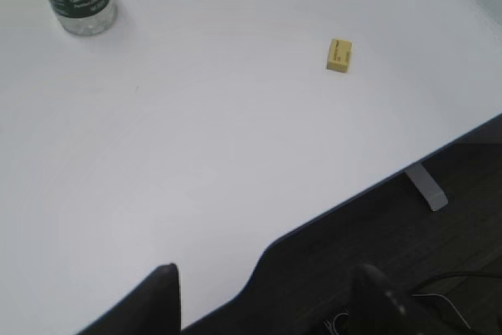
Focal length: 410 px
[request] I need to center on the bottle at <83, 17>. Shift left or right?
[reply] left
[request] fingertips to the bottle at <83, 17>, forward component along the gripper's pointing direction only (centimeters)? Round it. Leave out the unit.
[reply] 32
